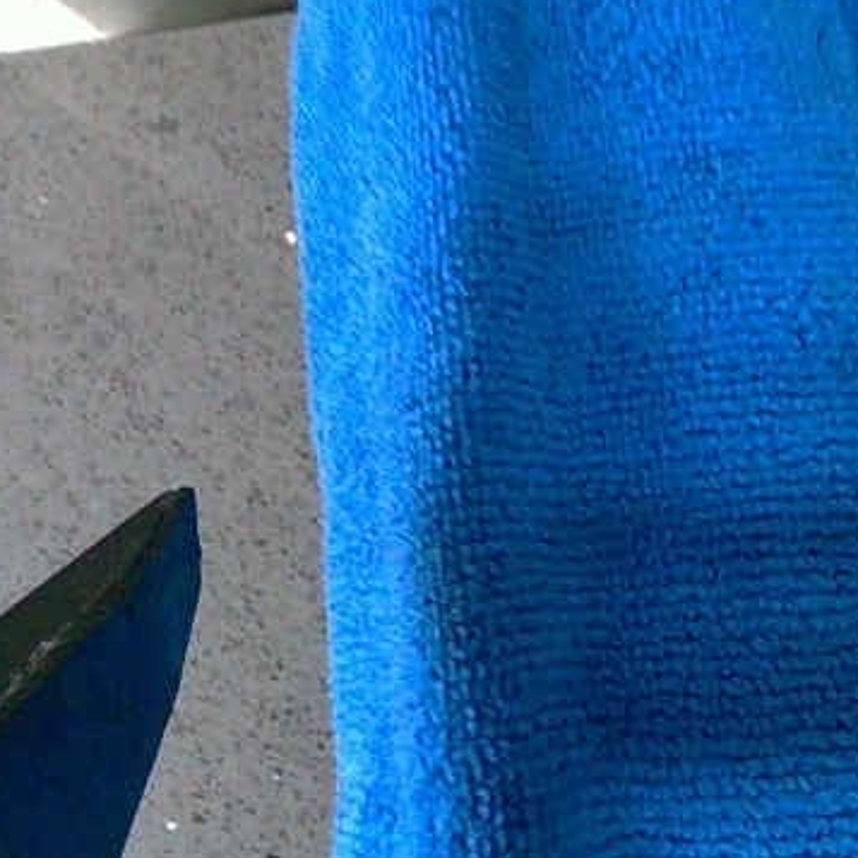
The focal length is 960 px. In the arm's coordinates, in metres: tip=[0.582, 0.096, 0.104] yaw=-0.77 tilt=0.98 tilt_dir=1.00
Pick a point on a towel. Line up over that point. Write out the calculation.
Towel: at (674, 397)
Spot straight below the gripper: (578, 538)
Offset right in the image ≈ 0.011 m
Offset up in the image ≈ 0.016 m
Image right, in the arm's axes = (cos(yaw), sin(yaw)) = (cos(-0.77), sin(-0.77)) = (0.718, -0.696)
Image up, in the arm's axes = (-sin(yaw), cos(yaw)) = (0.696, 0.718)
Move = offset right × image right + offset up × image up = 0.011 × (0.718, -0.696) + 0.016 × (0.696, 0.718) = (0.019, 0.004) m
Goal = tip + move = (0.582, 0.096) + (0.019, 0.004) = (0.601, 0.100) m
Distance to move = √(0.019² + 0.004²) = 0.019 m
Already lined up (within 0.02 m)? 0.019 < 0.02, so yes
